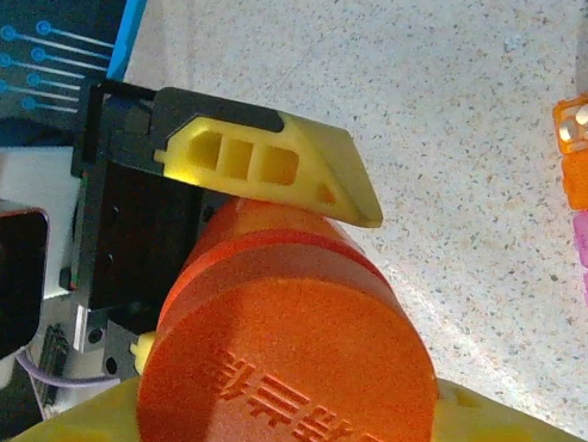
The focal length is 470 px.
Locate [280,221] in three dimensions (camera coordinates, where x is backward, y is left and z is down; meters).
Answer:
(-0.099, 0.003, 0.000)

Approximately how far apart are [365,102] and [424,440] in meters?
0.31

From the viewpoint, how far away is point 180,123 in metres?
0.13

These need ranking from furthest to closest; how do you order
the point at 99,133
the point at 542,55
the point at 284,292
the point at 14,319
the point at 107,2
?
the point at 107,2
the point at 542,55
the point at 99,133
the point at 14,319
the point at 284,292

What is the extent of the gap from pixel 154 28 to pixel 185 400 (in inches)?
23.37

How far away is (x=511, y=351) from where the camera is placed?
0.900ft

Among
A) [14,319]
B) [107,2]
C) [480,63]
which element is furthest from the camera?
[107,2]

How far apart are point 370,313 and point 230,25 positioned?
0.46 m

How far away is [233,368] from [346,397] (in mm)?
18

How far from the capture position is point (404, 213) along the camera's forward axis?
1.071 ft

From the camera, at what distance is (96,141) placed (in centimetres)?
15.3

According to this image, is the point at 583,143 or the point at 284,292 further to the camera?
the point at 583,143

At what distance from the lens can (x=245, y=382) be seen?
70mm

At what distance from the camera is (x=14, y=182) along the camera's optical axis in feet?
0.46

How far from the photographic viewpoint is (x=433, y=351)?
309 mm

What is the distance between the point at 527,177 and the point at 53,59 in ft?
2.07

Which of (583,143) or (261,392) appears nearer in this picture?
(261,392)

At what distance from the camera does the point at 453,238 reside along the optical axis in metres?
0.30

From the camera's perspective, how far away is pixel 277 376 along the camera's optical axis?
0.07m

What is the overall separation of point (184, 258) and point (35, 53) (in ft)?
1.96

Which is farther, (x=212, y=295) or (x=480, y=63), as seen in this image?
(x=480, y=63)

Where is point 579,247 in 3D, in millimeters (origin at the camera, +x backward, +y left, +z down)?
(-233, -142, 13)

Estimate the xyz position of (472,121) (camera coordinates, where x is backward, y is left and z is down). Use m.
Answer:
(-0.294, -0.111, -0.062)
